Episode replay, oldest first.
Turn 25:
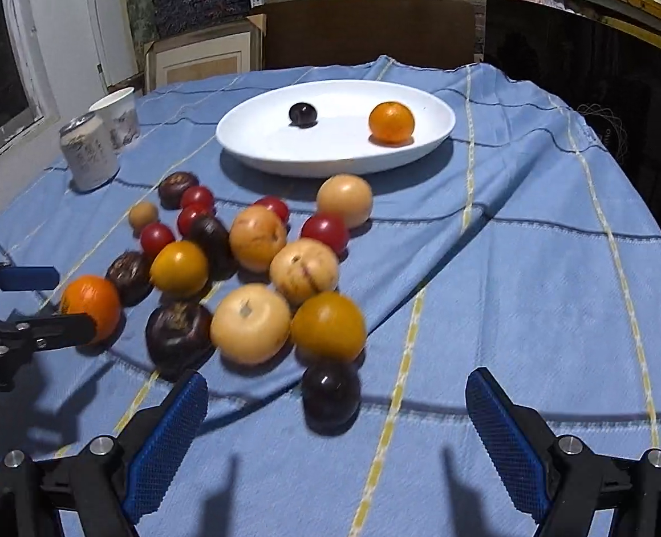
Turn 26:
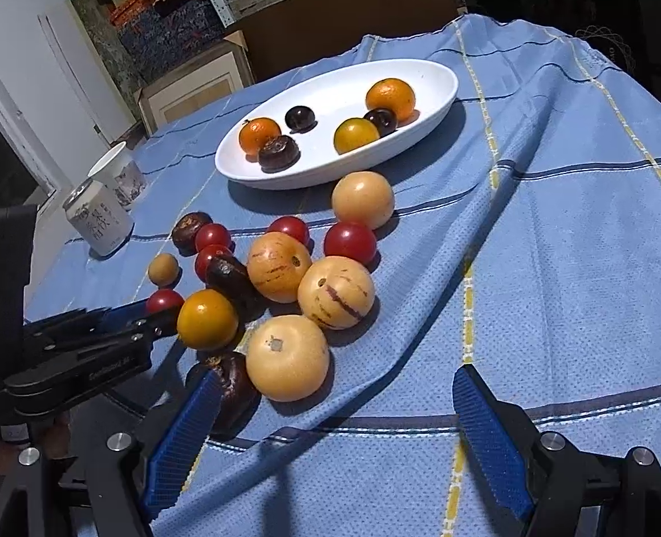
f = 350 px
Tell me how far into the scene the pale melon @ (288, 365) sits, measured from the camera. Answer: 15.5 cm.
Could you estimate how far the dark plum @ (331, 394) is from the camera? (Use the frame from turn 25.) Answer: 14.4 cm.
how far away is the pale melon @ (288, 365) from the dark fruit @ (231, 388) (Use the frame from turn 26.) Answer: 3.9 cm.
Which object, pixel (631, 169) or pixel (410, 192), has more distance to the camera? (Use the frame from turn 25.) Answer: Pixel (631, 169).
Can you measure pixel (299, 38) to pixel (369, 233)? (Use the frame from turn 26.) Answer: 131.5 cm.
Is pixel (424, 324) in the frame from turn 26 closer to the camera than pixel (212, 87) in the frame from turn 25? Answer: Yes.
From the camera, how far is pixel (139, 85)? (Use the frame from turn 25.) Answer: 140.6 cm.
